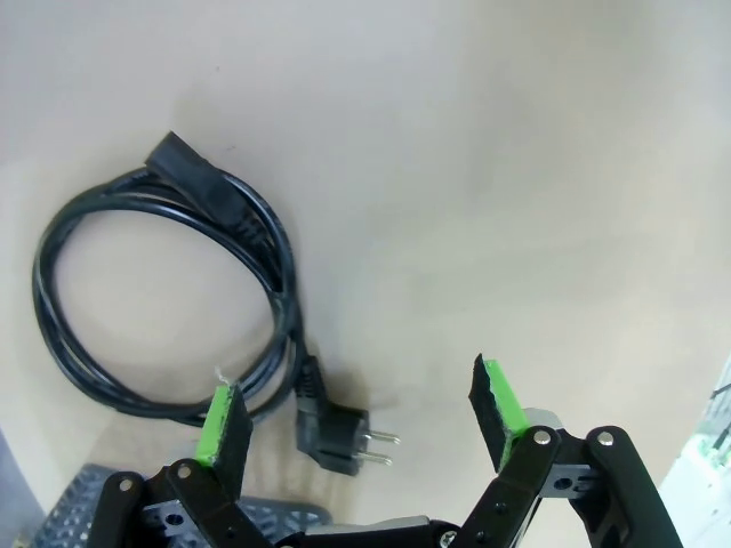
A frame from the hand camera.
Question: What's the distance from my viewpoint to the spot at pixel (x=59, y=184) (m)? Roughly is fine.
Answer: The depth is 0.17 metres.

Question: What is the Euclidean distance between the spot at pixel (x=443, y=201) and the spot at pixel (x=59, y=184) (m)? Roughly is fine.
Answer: 0.20 metres

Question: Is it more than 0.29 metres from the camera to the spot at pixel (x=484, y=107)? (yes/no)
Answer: No

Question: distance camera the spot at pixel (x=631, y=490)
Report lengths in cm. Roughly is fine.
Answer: The depth is 7 centimetres.

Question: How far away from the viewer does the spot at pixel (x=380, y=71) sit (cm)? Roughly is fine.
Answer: 17 centimetres.

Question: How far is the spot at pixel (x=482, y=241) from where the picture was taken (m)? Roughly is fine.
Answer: It's about 0.20 metres away.

